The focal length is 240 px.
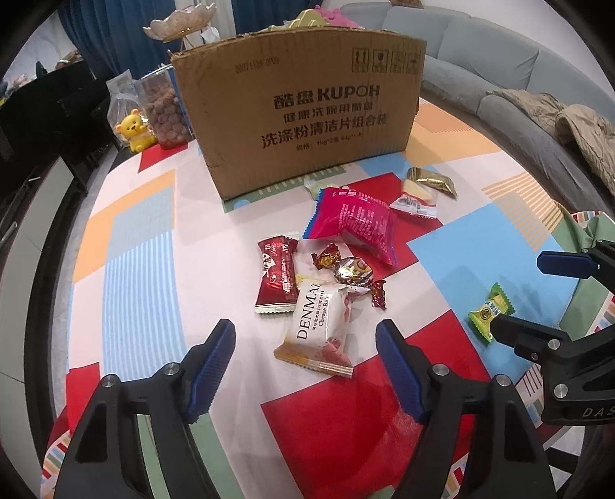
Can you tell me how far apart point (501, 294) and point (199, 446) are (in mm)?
249

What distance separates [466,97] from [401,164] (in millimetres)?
834

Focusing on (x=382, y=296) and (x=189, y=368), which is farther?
(x=382, y=296)

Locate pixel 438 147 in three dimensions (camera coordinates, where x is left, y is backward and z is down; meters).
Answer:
(-0.189, -0.268, -0.160)

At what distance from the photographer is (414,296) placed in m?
0.16

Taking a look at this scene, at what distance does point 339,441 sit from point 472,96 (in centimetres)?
109.8

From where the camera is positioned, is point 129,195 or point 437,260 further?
point 129,195

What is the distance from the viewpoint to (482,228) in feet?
0.62

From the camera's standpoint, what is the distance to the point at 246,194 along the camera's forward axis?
0.23m

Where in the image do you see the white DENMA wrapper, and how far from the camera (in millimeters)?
(321, 326), 125 millimeters

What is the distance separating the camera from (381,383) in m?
0.13

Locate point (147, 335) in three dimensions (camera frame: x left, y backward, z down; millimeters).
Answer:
(129, -156, 62)

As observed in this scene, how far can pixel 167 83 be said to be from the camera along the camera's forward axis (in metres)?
0.23

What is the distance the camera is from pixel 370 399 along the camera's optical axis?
0.414 feet

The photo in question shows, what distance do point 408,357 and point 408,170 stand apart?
0.22m

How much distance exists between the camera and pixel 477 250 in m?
0.18

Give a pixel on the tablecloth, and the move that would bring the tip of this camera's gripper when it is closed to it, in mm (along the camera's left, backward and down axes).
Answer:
[131, 246], offset (192, -79, -51)

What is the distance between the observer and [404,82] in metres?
0.17

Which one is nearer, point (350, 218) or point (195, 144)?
point (350, 218)
